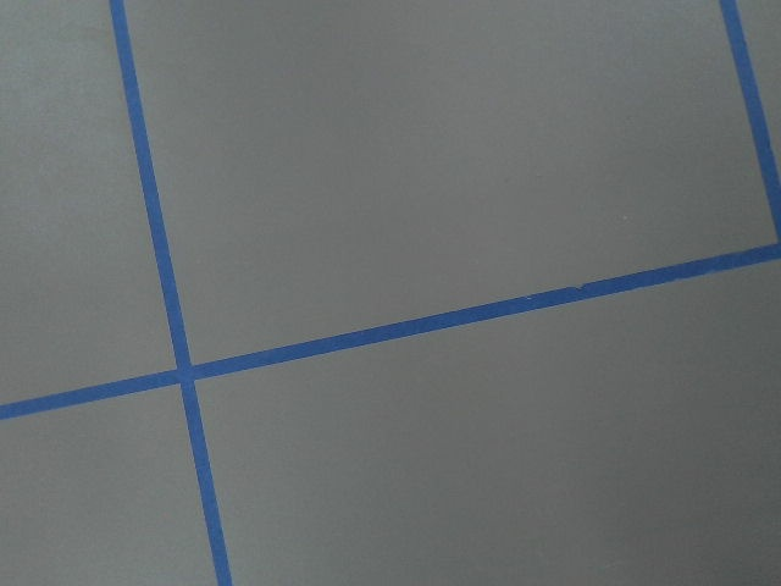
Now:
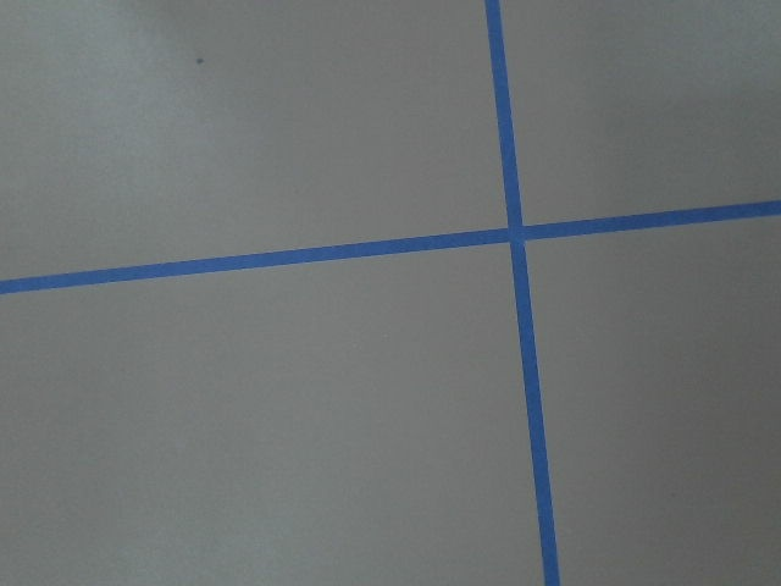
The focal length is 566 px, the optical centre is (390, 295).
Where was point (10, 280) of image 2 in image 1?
out of view
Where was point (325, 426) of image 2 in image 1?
out of view
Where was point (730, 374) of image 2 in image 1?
[412, 508]
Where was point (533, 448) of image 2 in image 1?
out of view
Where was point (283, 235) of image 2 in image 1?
out of view
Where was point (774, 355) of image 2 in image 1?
[451, 486]
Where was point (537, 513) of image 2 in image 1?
out of view
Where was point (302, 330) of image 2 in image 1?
[7, 504]
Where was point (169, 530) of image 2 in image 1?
out of view
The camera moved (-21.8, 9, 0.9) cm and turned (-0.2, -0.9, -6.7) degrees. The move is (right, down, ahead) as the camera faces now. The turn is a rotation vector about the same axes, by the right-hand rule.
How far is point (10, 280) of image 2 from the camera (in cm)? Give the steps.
In image 1: out of view, so can't triangulate
Depth: about 41.3 cm
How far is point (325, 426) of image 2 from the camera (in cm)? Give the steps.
In image 1: out of view, so can't triangulate
Depth: about 38.9 cm
